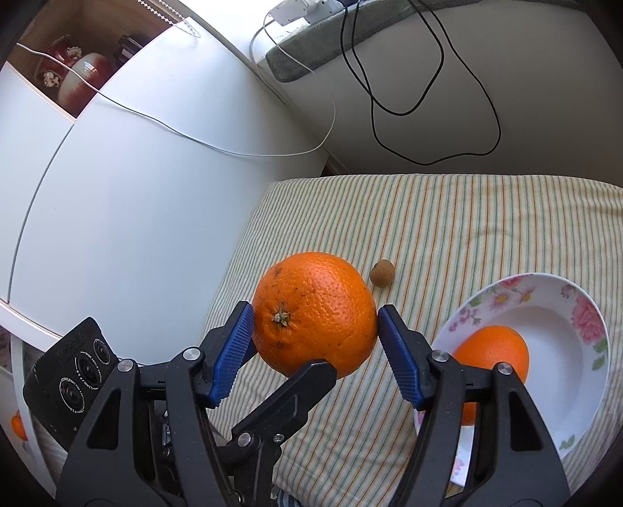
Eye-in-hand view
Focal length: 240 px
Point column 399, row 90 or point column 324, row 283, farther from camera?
point column 399, row 90
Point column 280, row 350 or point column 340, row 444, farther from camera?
point column 340, row 444
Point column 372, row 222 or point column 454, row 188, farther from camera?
point column 372, row 222
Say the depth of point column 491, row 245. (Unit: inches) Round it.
6 inches
